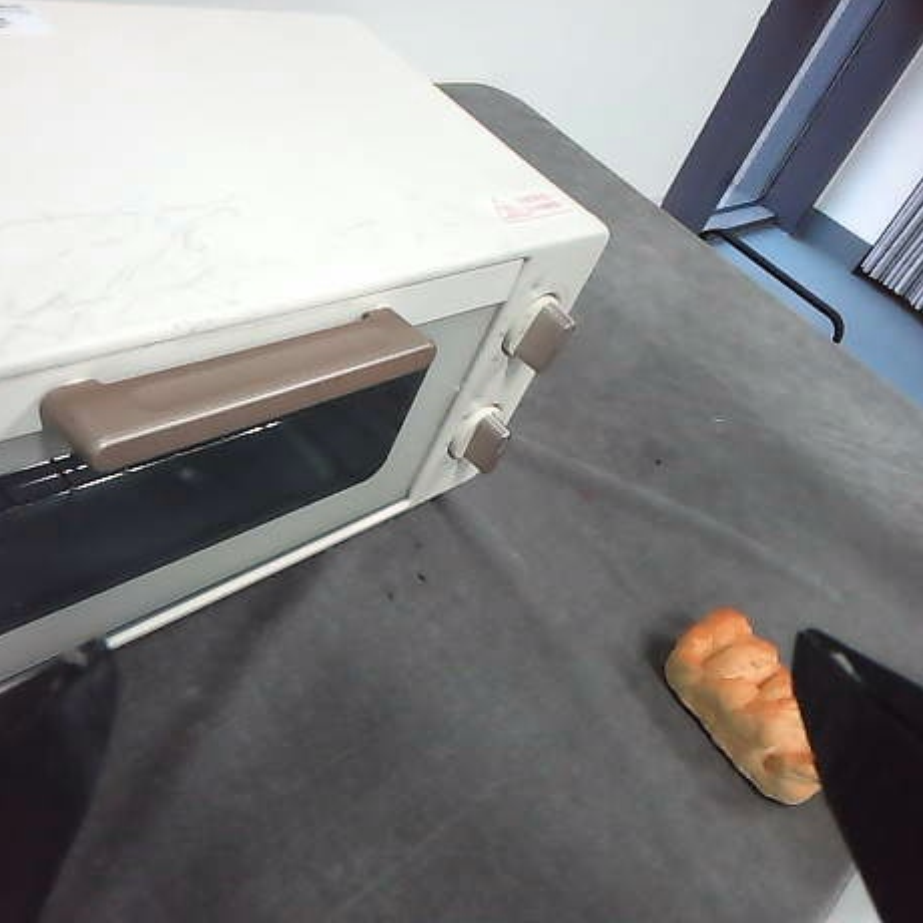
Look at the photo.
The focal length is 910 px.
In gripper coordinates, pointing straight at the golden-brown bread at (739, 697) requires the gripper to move down.
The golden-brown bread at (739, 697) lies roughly 41.4 centimeters from the fingertips.
